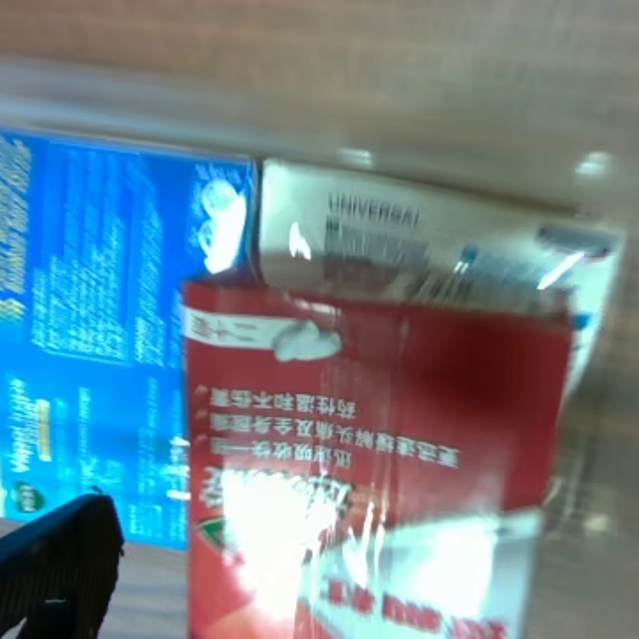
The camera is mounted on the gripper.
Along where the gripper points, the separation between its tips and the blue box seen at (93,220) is 6.7 centimetres.
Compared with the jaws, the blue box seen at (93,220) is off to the left.
